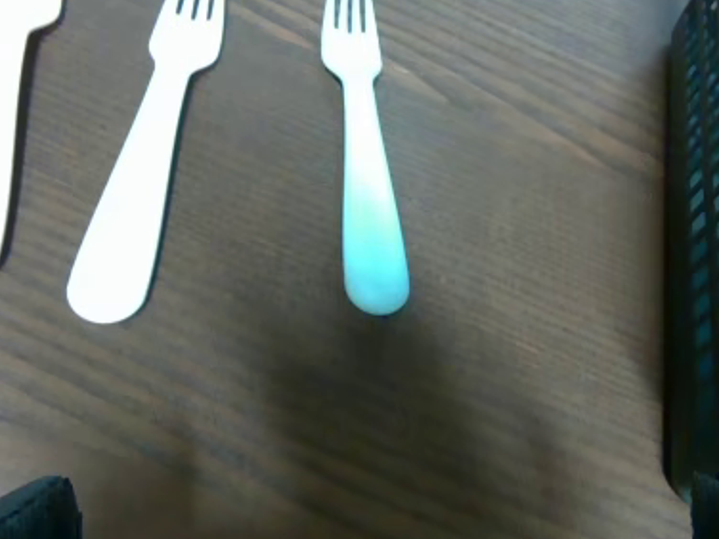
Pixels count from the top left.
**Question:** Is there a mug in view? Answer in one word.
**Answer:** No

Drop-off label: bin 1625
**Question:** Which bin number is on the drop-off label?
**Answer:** Bin 1625

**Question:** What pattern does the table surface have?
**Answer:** Dark wood grain

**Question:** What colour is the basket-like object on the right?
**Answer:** The basket-like object is black.

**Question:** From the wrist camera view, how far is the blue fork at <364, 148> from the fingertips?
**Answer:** 17.3 cm

